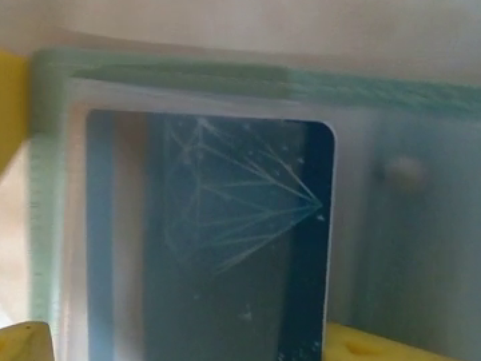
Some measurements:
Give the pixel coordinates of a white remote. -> I can't see the white remote here.
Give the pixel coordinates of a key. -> No key in view, so I can't say.
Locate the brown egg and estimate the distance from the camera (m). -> I don't see a brown egg.
